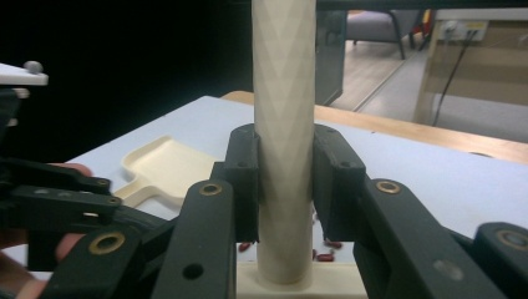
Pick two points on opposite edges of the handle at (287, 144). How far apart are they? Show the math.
Physical size ≈ 1.8 cm
Edges: (260, 144), (311, 144)
Apparent size = 311 - 260 = 51 px
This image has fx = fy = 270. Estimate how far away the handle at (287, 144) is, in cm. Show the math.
Depth = focal length × physical size / apparent size = 270 × 1.8 / 51 = 9.5 cm
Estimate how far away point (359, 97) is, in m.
2.286
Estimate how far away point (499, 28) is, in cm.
114.9
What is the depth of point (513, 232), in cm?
6.0
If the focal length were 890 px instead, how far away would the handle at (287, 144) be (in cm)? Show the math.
Depth = focal length × physical size / apparent size = 890 × 1.8 / 51 = 31.4 cm
